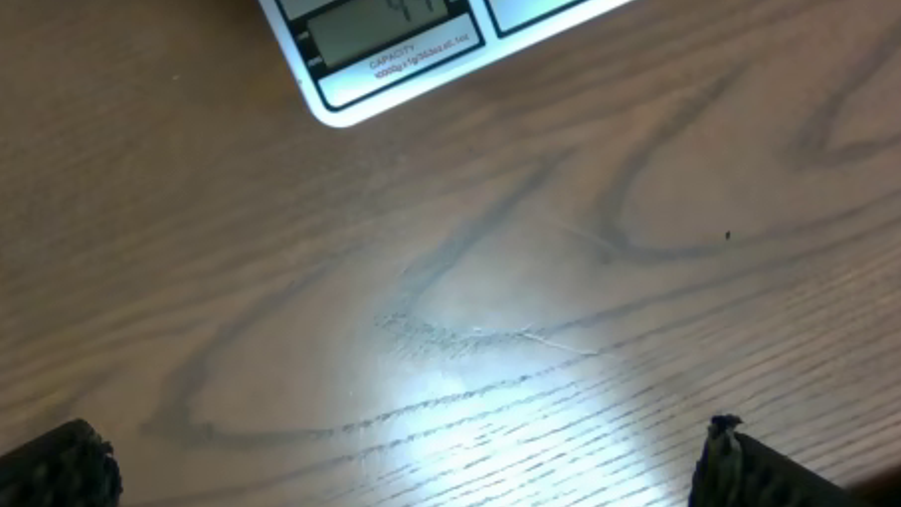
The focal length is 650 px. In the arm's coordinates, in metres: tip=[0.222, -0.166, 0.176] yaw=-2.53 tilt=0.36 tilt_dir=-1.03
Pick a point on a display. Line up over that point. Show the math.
Display: at (382, 18)
Going straight down, the gripper lands at: (396, 278)
Gap right in the image ≈ -0.006 m
Gap up in the image ≈ 0.104 m
Image right, in the arm's axes = (cos(yaw), sin(yaw)) = (cos(-2.53), sin(-2.53)) = (-0.819, -0.574)
Image up, in the arm's axes = (-sin(yaw), cos(yaw)) = (0.574, -0.819)
Move = gap right * image right + gap up * image up = -0.006 * (-0.819, -0.574) + 0.104 * (0.574, -0.819) = (0.065, -0.082) m
New position = tip + move = (0.222, -0.166) + (0.065, -0.082) = (0.287, -0.248) m
Distance to move = sqrt(0.065^2 + (-0.082)^2) = 0.105 m
Lined up before moving (within 0.02 m)? 0.105 >= 0.02, so no
